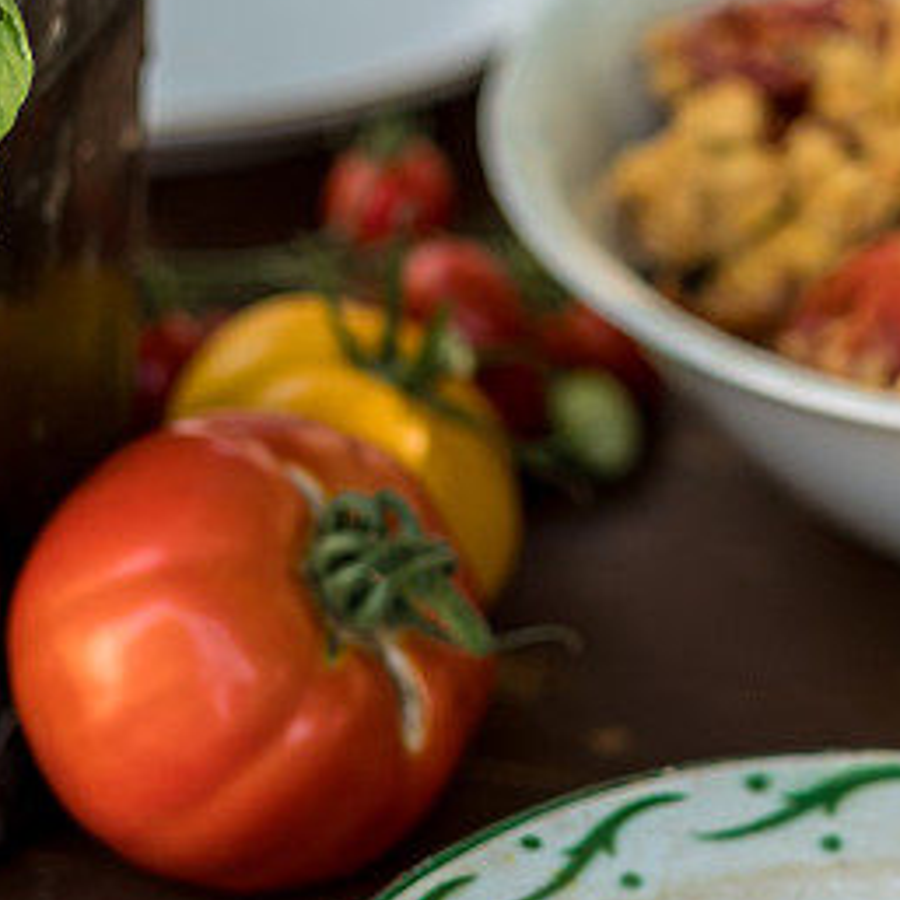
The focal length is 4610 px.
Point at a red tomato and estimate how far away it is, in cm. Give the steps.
Pixel: (239, 656)
Endpoints: (148, 435), (330, 877)
Span in the image = sqrt((330 - 148)^2 + (877 - 435)^2) = 478 px
Physical span: about 9.2 cm
Depth = focal length * physical span / span in the image = 4610 * 9.2 / 478 = 88.7 cm
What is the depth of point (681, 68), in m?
1.10
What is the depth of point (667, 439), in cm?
109.2
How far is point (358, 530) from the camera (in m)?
0.90
